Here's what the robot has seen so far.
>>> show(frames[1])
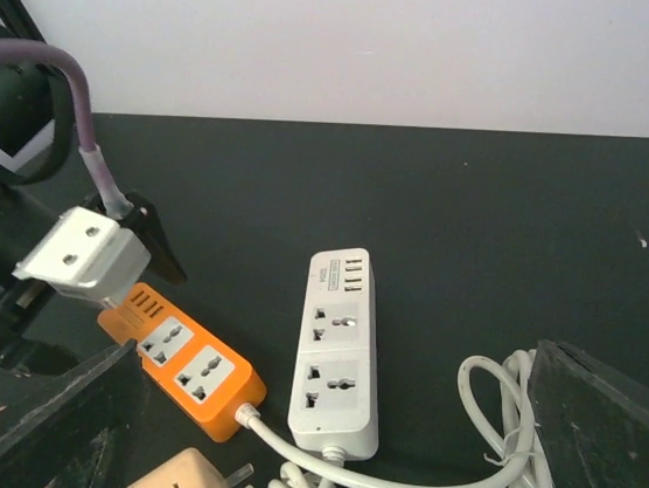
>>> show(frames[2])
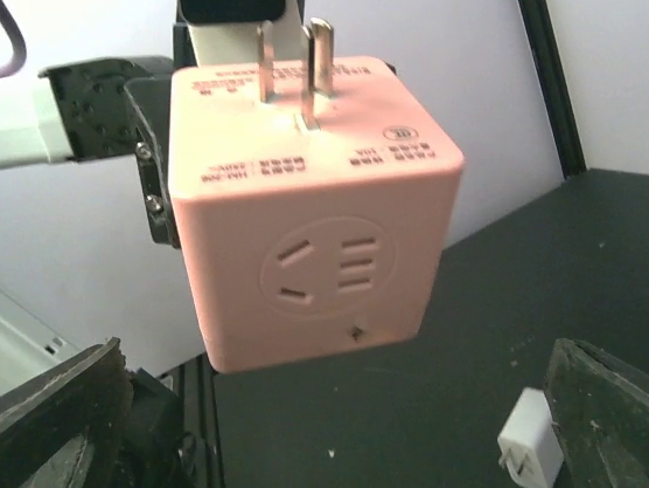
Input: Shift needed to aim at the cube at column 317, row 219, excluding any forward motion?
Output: Left 0.2 inches / up 1.2 inches.
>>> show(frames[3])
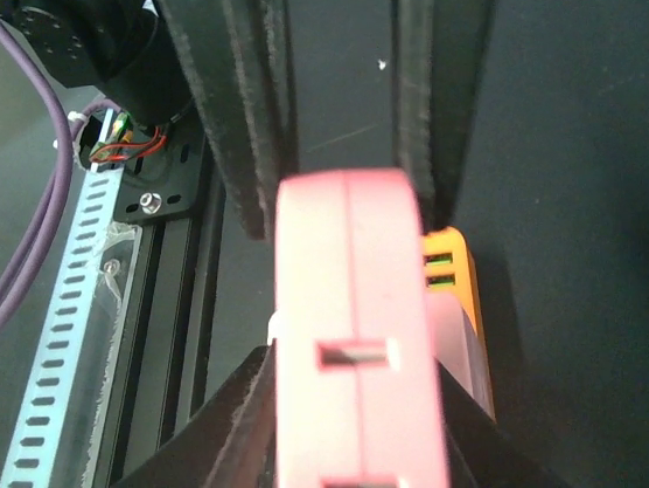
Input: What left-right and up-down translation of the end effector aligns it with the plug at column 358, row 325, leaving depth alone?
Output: Right 0.1 inches / up 1.5 inches.
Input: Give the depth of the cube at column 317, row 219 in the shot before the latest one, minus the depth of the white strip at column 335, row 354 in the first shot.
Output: -8.0 inches.
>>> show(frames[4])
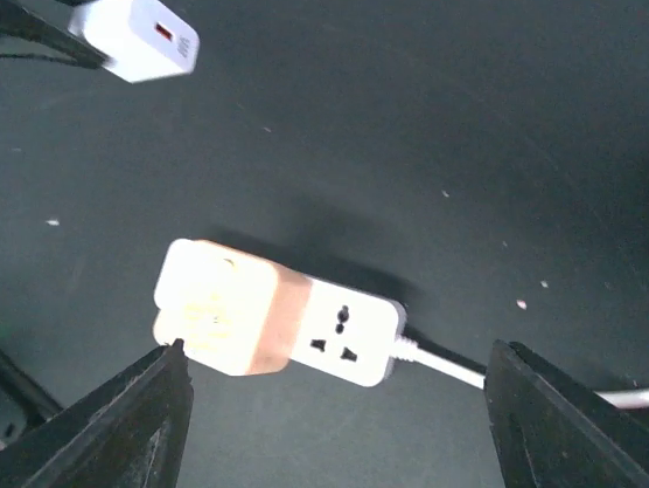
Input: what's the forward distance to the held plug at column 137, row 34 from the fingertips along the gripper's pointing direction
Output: About 7.0 inches.
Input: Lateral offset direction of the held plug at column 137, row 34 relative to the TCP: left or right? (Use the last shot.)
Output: Left.
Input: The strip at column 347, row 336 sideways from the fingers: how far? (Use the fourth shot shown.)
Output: Right 0.3 inches.
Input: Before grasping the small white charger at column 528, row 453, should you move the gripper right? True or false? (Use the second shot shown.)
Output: True.
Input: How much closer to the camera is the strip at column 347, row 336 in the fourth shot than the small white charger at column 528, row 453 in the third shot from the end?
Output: 2.2 inches.
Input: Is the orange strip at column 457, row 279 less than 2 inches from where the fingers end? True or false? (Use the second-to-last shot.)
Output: False.
